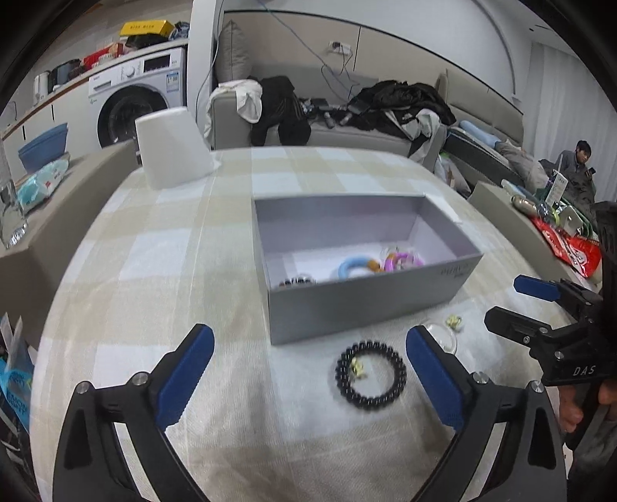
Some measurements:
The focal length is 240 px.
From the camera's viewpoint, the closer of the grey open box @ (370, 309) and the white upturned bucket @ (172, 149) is the grey open box.
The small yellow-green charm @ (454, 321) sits 18.3 cm from the camera.
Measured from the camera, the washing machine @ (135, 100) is 76.3 cm away.
